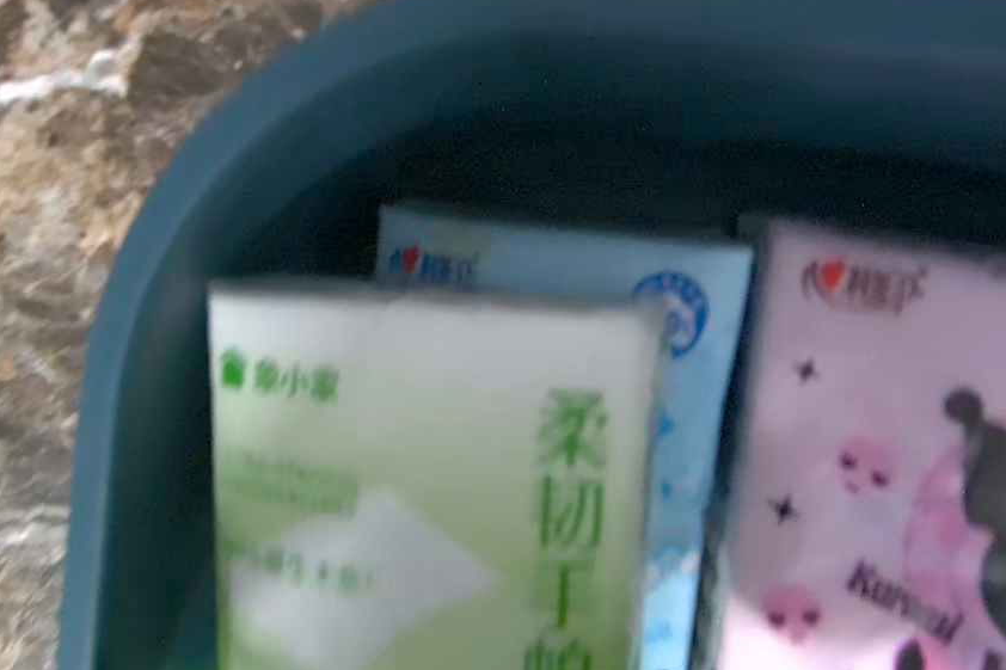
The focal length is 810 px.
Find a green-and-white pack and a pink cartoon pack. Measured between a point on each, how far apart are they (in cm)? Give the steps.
Green-and-white pack: at (431, 431), depth ≈ 8.7 cm
Pink cartoon pack: at (973, 401), depth ≈ 9.3 cm
Offset across the image ≈ 6.3 cm
Depth offset = 9.3 − 8.7 = 0.6 cm
Distance = √(offset across the image² + depth offset²) = √(6.3² + 0.6²) = 6.3 cm
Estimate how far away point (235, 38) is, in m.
0.153
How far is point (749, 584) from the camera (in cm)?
10.2
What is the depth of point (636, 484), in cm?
8.4
